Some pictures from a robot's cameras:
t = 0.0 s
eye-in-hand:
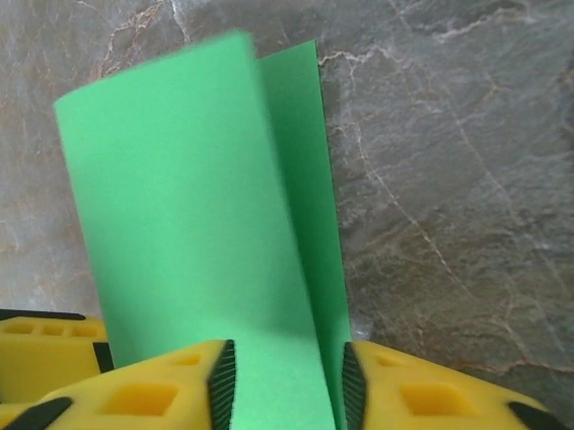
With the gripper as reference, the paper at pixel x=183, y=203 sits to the left.
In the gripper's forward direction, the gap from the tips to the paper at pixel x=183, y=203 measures 27 mm.
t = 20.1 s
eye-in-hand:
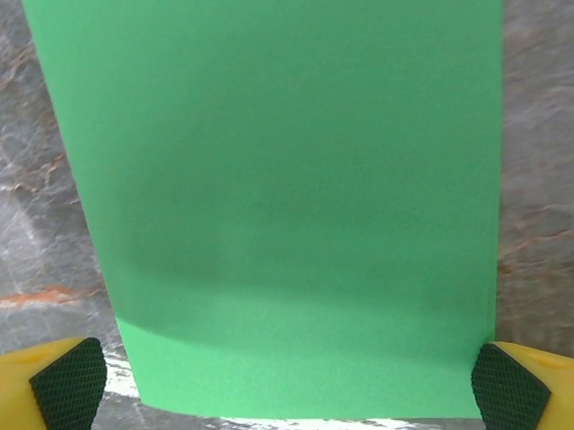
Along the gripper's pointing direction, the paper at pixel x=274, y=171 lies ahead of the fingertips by 13 mm.
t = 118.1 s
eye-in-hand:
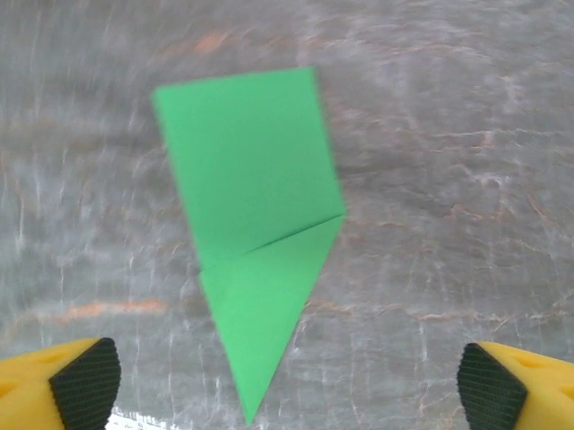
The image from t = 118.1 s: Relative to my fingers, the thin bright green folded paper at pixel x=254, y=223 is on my left.
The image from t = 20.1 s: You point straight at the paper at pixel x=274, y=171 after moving 3 mm left and 42 mm up.
